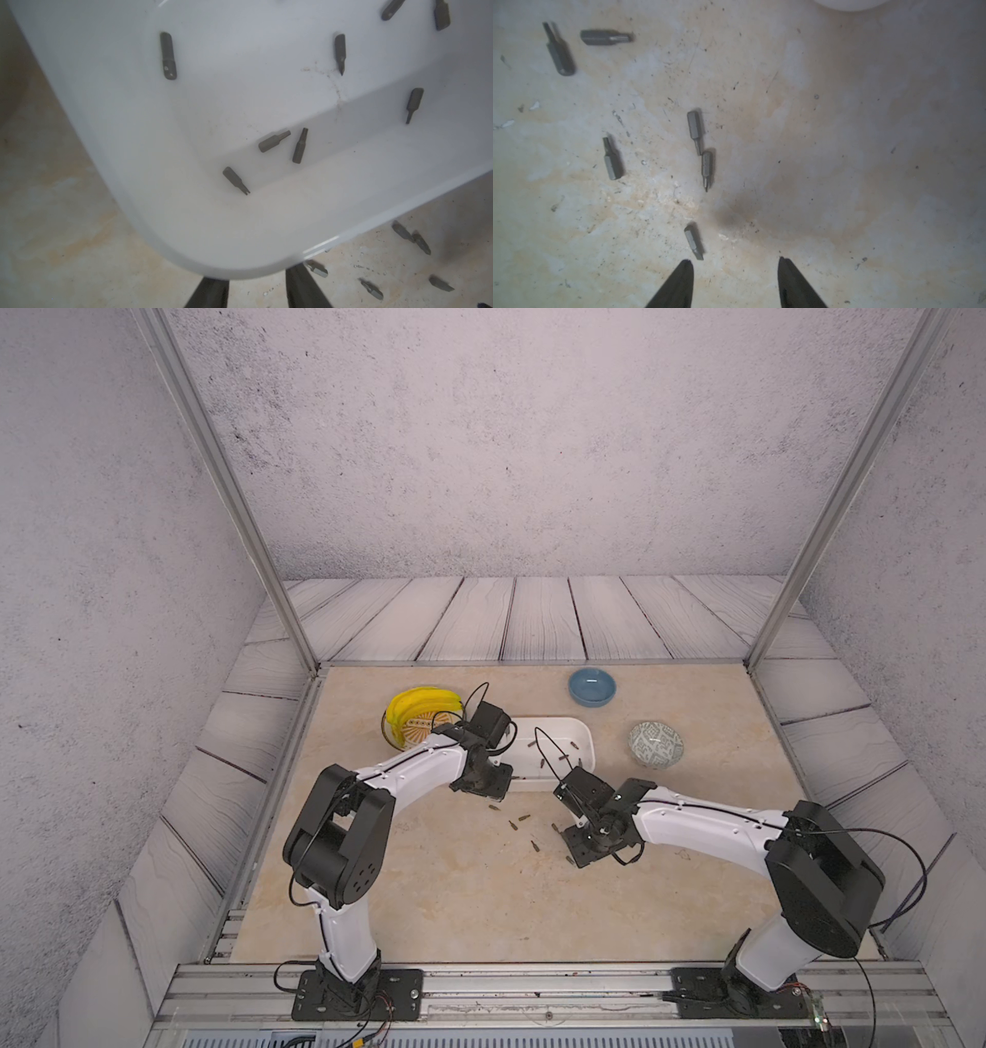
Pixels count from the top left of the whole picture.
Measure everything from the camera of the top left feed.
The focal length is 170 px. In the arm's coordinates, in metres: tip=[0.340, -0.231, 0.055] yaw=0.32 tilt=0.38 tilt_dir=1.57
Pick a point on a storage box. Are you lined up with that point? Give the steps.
Storage box: pixel (239, 79)
Spot straight below the gripper: (243, 222)
Offset right in the picture ≈ -0.003 m
Offset up in the picture ≈ 0.099 m
Picture right, in the arm's axes = (cos(yaw), sin(yaw)) = (cos(0.32), sin(0.32)) = (0.949, 0.315)
Picture up, in the arm's axes = (-sin(yaw), cos(yaw)) = (-0.315, 0.949)
Move = offset right * picture right + offset up * picture up = -0.003 * (0.949, 0.315) + 0.099 * (-0.315, 0.949) = (-0.034, 0.093) m
New position = tip + move = (0.340, -0.231) + (-0.034, 0.093) = (0.306, -0.138) m
Length of the move = sqrt((-0.034)^2 + 0.093^2) = 0.099 m
Lined up (within 0.02 m)? 0.099 >= 0.02, so no
